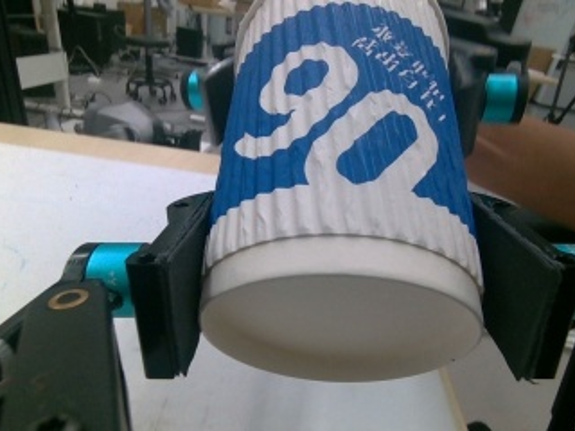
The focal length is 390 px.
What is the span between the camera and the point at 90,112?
6.212 ft

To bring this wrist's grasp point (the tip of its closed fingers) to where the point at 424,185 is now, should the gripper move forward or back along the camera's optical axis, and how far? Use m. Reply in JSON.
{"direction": "back", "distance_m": 0.038}

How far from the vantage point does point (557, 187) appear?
12.09 inches

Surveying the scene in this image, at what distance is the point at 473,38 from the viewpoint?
6.15 inches

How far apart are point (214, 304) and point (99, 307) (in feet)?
0.07

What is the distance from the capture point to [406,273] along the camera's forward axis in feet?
0.22

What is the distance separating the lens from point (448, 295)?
0.224 feet

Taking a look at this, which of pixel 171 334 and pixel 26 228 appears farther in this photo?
pixel 26 228

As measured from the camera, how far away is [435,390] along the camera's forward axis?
243 millimetres

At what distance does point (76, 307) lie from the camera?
0.07 metres

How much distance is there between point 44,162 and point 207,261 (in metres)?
0.46

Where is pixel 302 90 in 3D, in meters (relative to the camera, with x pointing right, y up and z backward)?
(0.003, 0.027, -0.085)

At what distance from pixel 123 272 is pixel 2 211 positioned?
35.4cm

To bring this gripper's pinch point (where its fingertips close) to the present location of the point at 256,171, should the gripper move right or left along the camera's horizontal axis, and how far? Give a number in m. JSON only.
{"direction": "left", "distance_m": 0.020}

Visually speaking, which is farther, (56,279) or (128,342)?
(56,279)

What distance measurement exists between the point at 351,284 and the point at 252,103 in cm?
4.8

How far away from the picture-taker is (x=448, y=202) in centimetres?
7.7

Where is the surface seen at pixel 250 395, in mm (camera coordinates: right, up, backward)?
(-21, -104, -224)

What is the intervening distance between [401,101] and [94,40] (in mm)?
4215

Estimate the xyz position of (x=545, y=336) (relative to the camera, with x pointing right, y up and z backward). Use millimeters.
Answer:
(49, -23, -72)

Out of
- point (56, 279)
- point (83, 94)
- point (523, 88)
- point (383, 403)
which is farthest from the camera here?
point (83, 94)

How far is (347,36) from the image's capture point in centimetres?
9.1

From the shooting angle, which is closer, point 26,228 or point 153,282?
point 153,282

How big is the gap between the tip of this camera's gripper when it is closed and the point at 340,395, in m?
0.16

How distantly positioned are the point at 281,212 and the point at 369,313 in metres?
0.03

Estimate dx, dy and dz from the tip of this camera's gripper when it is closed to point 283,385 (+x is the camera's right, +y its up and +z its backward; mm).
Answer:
(-16, -94, -120)

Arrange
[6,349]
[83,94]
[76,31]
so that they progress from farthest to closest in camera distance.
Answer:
[76,31], [83,94], [6,349]
